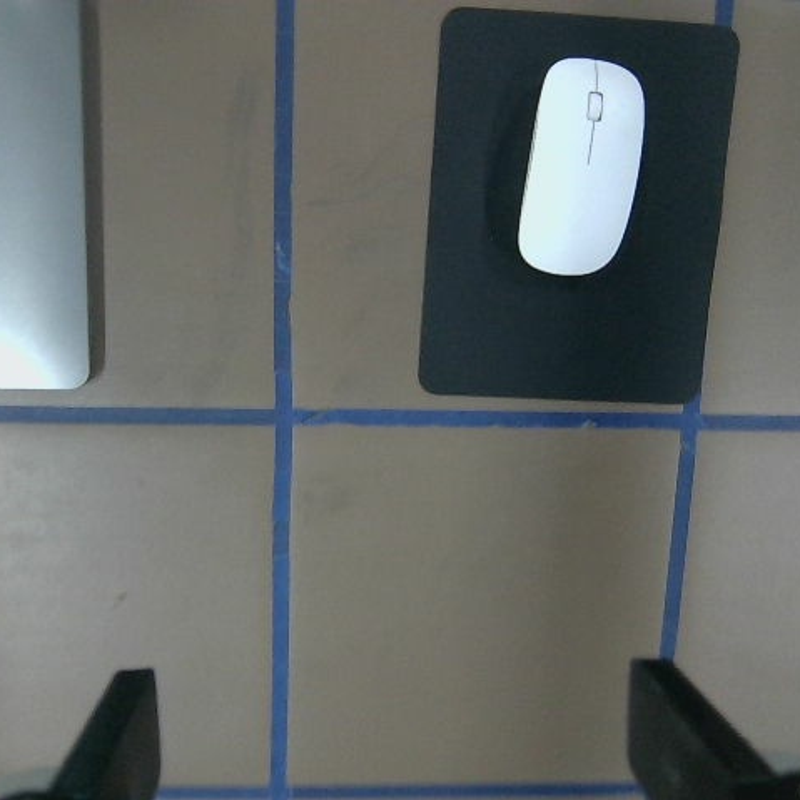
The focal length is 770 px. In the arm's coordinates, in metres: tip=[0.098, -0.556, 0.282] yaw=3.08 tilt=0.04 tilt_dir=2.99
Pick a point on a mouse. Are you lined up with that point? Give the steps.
Mouse: at (585, 154)
Going straight down, the gripper lands at: (336, 454)
Gap right in the picture ≈ 0.131 m
Gap up in the picture ≈ 0.159 m
Picture right, in the arm's axes = (cos(yaw), sin(yaw)) = (cos(3.08), sin(3.08)) = (-0.998, 0.062)
Picture up, in the arm's axes = (-sin(yaw), cos(yaw)) = (-0.062, -0.998)
Move = gap right * picture right + gap up * picture up = 0.131 * (-0.998, 0.062) + 0.159 * (-0.062, -0.998) = (-0.141, -0.151) m
Goal = tip + move = (0.098, -0.556) + (-0.141, -0.151) = (-0.043, -0.707) m
Distance to move = sqrt((-0.141)^2 + (-0.151)^2) = 0.207 m
Lined up (within 0.02 m)? 0.207 >= 0.02, so no
